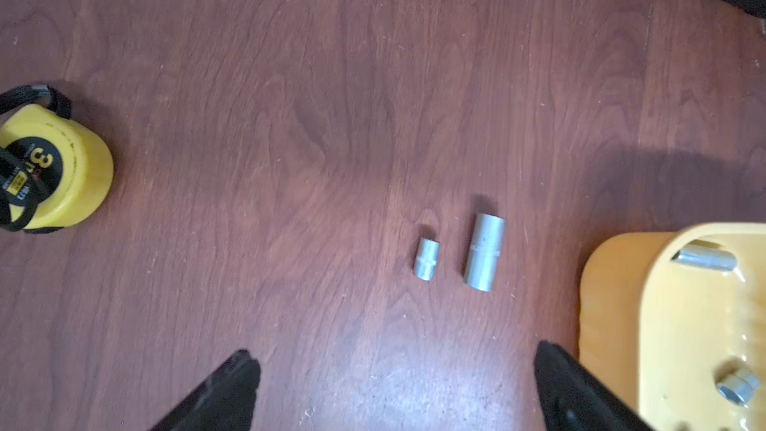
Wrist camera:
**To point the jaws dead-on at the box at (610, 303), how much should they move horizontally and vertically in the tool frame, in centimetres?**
Right: 12.7 centimetres / down: 5.9 centimetres.

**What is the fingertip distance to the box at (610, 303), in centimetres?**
15.8 centimetres.

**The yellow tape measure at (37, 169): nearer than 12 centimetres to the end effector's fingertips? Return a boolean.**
False

